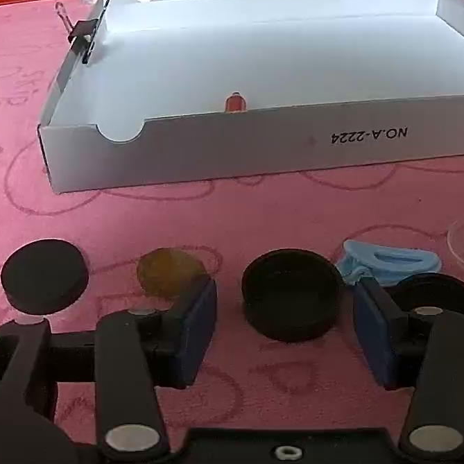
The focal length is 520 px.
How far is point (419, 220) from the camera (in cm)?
21.5
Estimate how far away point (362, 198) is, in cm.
22.7
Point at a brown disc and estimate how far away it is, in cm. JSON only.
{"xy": [170, 272], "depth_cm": 16.9}
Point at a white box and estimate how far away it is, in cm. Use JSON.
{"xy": [290, 143], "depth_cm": 23.1}
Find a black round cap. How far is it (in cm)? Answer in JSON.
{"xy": [290, 296], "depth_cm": 17.1}
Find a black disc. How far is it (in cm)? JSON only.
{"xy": [44, 276], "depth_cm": 17.0}
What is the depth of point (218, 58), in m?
0.352
